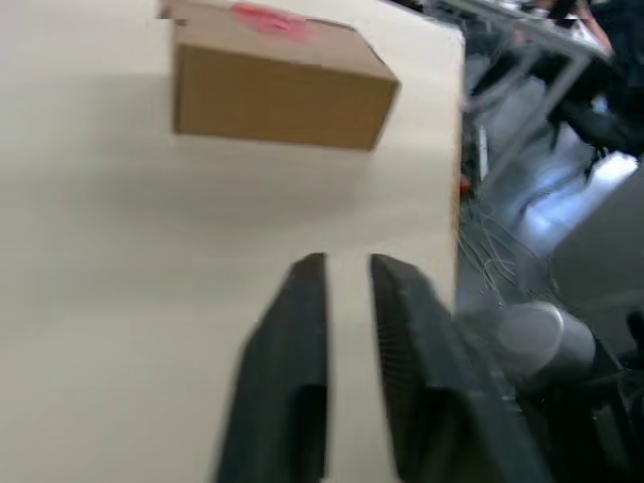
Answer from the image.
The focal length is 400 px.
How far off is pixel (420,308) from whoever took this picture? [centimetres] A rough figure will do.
Around 7 centimetres.

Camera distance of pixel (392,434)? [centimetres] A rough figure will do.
Around 7 centimetres.

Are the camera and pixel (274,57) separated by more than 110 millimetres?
Yes.

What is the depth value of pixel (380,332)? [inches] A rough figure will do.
Around 3 inches.

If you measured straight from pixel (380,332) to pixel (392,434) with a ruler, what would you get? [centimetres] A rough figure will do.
Around 2 centimetres.

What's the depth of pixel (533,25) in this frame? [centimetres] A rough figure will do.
Around 116 centimetres.

